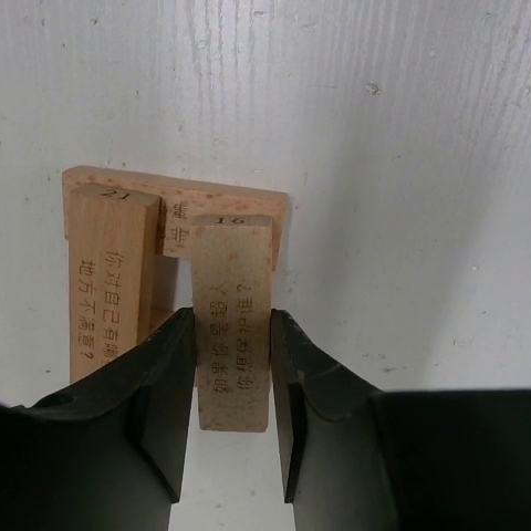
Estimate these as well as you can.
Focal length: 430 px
The sideways direction that takes the gripper away from the tower seen at (177, 205) is right.
The position of the tower seen at (177, 205), relative to the held block seen at (232, 260) in the camera's left/right, up/down and forward/back directions, is 18mm to the left, 18mm up and 10mm forward.
